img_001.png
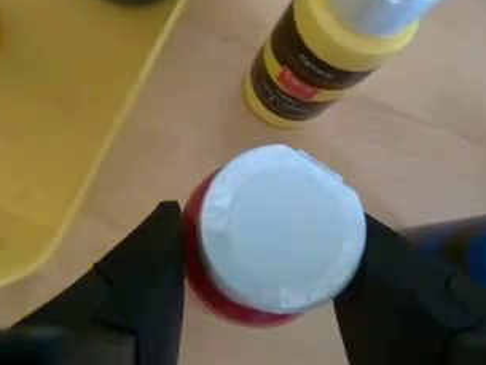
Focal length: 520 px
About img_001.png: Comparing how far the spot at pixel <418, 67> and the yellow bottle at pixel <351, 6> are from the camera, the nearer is the yellow bottle at pixel <351, 6>.
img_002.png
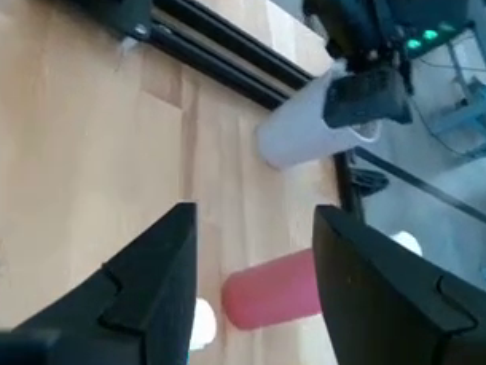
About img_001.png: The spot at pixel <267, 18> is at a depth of 215 mm.
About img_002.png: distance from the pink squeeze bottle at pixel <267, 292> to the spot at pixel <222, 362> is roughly 68 mm
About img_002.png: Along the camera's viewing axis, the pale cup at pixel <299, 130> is 519 mm out.
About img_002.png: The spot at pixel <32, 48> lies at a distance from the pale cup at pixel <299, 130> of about 260 mm.
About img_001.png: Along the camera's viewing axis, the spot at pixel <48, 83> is 189 mm out.
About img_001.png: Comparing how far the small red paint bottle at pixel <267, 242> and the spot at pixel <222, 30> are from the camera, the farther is the spot at pixel <222, 30>.
